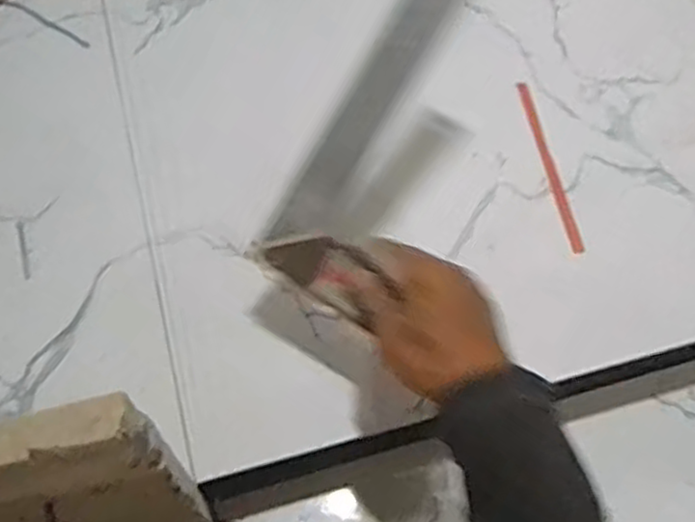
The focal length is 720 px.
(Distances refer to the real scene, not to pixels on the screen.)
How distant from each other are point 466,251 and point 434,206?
0.158ft

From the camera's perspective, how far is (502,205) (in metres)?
0.629

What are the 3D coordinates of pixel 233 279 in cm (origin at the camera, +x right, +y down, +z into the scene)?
(-9.3, 1.5, 58.7)

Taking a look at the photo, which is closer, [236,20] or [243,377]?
[243,377]

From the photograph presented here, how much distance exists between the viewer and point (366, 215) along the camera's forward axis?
0.603 m

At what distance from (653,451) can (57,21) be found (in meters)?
0.690

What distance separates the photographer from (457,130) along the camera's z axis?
646mm

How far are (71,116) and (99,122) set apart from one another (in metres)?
0.027

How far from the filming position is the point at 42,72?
662mm

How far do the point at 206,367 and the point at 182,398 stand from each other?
0.029 m

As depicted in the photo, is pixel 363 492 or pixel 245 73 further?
pixel 245 73

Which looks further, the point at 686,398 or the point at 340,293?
the point at 686,398

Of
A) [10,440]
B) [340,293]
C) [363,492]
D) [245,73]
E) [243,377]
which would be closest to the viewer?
[10,440]

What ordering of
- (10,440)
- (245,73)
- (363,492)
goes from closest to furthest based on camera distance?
(10,440), (363,492), (245,73)

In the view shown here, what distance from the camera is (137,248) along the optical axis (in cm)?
59.1

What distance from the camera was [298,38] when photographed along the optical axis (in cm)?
69.8

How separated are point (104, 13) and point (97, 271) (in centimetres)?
28.5

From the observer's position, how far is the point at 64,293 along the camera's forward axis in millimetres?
575

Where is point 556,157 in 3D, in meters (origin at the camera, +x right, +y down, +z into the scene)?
(0.188, -0.093, 0.652)

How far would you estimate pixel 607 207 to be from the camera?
0.635m

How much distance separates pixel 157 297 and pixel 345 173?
0.642 ft

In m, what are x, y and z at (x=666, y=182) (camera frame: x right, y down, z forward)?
(0.286, -0.070, 0.650)

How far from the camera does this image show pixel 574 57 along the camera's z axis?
71.4 cm
